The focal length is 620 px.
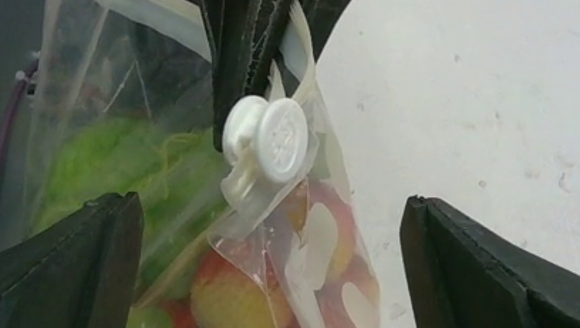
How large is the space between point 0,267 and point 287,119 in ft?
0.189

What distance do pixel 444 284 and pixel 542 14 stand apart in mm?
612

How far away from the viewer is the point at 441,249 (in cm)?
11.7

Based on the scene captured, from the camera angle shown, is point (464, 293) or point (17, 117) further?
point (17, 117)

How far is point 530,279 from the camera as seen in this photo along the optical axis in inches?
3.70

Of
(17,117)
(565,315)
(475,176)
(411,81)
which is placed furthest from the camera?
(411,81)

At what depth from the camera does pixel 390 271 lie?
495 millimetres

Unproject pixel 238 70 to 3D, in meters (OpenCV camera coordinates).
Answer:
(-0.012, -0.022, 0.143)

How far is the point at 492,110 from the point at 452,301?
0.504 metres

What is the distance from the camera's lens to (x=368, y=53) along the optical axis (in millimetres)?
595

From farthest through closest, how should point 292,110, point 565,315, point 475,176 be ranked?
point 475,176
point 292,110
point 565,315

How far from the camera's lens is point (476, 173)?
547 mm

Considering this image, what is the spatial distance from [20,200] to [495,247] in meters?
0.444

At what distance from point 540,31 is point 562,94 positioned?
0.255 feet

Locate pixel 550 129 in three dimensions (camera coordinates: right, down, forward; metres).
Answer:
(0.245, -0.032, 0.580)

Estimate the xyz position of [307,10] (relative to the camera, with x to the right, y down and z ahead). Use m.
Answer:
(0.004, -0.036, 0.143)

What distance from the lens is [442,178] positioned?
54.0 centimetres

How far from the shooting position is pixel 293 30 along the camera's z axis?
0.143 metres

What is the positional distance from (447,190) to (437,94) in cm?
10.1

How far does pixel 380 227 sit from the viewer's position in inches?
20.14

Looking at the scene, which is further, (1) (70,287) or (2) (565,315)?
(1) (70,287)

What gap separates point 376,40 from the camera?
604 mm
